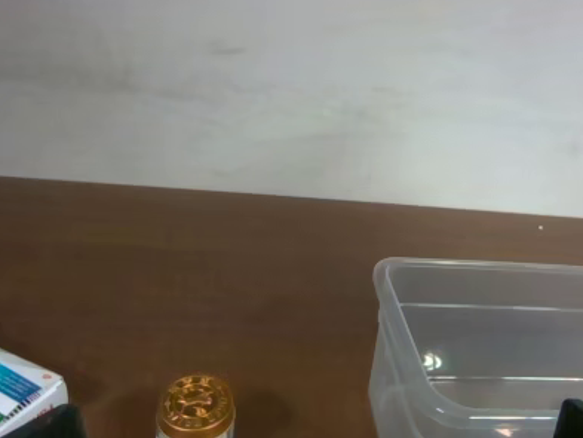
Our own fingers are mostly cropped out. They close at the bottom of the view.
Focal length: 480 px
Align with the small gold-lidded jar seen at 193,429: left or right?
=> Left
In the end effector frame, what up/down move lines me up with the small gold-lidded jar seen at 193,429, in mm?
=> 109 millimetres down
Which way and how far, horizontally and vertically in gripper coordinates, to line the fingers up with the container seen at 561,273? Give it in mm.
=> 162 millimetres right, 82 millimetres down
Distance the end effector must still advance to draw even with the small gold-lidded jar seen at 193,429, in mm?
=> 105 millimetres
